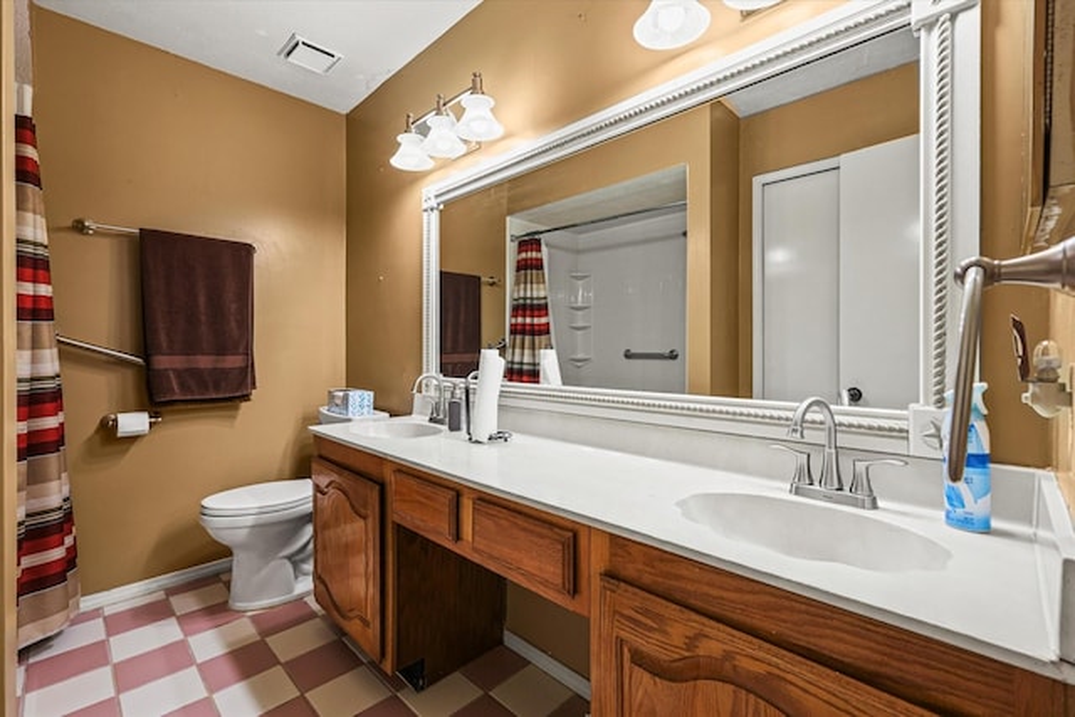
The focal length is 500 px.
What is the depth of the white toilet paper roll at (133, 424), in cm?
213.3
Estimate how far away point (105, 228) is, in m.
2.062
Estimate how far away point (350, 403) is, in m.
2.430
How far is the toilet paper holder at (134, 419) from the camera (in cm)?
212.9
